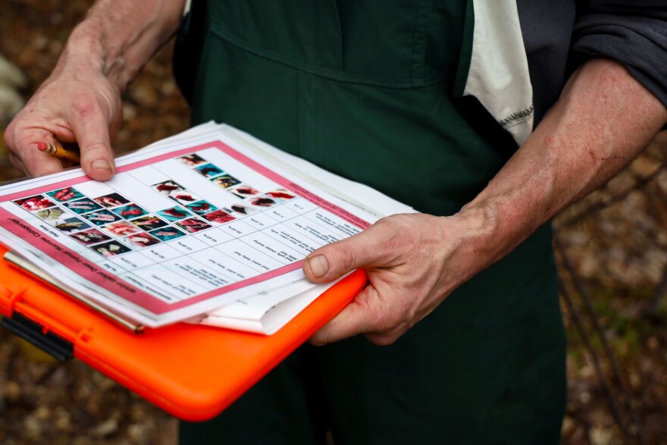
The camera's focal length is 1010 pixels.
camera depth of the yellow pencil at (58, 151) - 811 mm
